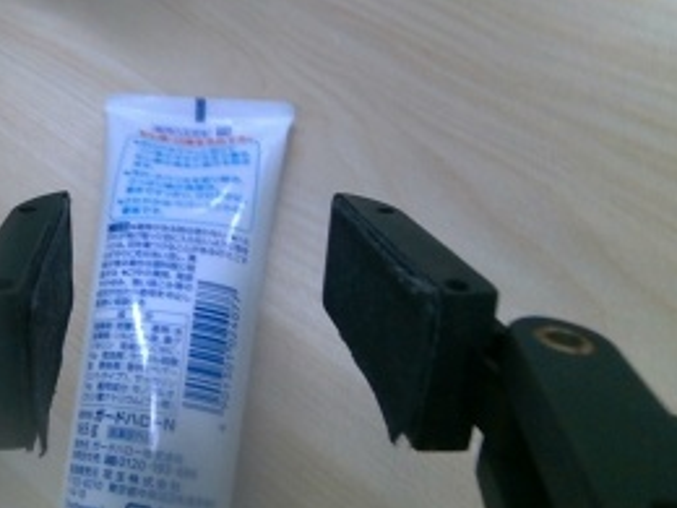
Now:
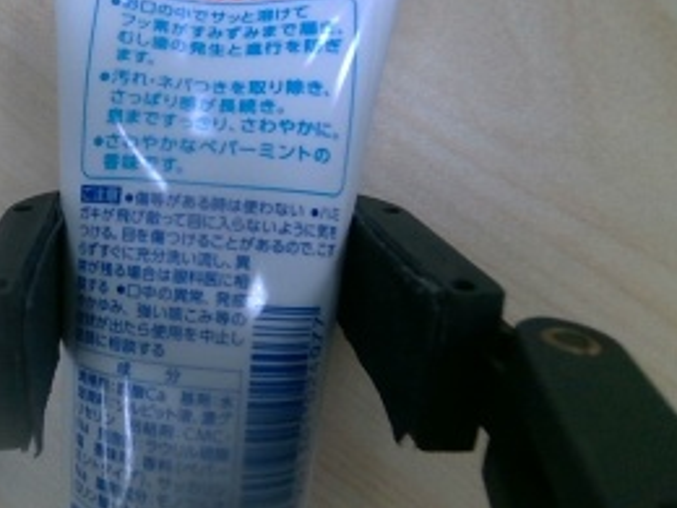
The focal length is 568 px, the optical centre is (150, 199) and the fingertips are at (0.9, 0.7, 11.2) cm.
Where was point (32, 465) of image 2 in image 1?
[38, 465]
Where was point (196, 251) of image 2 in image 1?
[167, 252]
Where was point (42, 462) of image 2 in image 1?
[48, 460]
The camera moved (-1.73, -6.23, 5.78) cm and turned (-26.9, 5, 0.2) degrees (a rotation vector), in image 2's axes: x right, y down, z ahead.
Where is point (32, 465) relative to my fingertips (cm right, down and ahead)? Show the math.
In image 1: (38, 465)
Lens distortion: small
Without the rotation = (38, 465) rotated by (26.9, -5, -0.2) degrees = (-2, 184)
Shift in y = 184 - 465 = -281 px
Pixels from centre = 184 - 199 = -15 px
Depth = (focal length * move down - pixels from centre * move ahead) / shift = (568 * (-6.23) - (-15) * 5.78) / (-281) = (-3538.64 - (-86.7)) / (-281) = -3451.94 / (-281) = 12.3 cm
Right of the camera = (x - centre x) * depth / focal length = (32 - 150) * 12.3 / 568 = -2.6 cm
Down from the camera = (y - centre y) * depth / focal length = (465 - 199) * 12.3 / 568 = 5.8 cm
From the fingertips = (right, down, depth) - fingertips = (-2.6, 5.8, 12.3) - (0.9, 0.7, 11.2) = (-3.5, 5.1, 1.1) cm
Would closing now pinch that exact spot? no
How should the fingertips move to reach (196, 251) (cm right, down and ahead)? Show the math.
In image 1: (167, 252)
Lens distortion: small
Without the rotation = (167, 252) rotated by (26.9, -5, -0.2) degrees = (116, -26)
Shift in y = -26 - 251 = -277 px
Pixels from centre = -26 - 199 = -225 px
Depth = (focal length * move down - pixels from centre * move ahead) / shift = (568 * (-6.23) - (-225) * 5.78) / (-277) = (-3538.64 - (-1300.5)) / (-277) = -2238.14 / (-277) = 8.1 cm
Right of the camera = (x - centre x) * depth / focal length = (196 - 150) * 8.1 / 568 = 0.7 cm
Down from the camera = (y - centre y) * depth / focal length = (251 - 199) * 8.1 / 568 = 0.7 cm
From the fingertips = (right, down, depth) - fingertips = (0.7, 0.7, 8.1) - (0.9, 0.7, 11.2) = (-0.2, 0.0, -3.1) cm
Would closing now pinch that exact spot? maybe
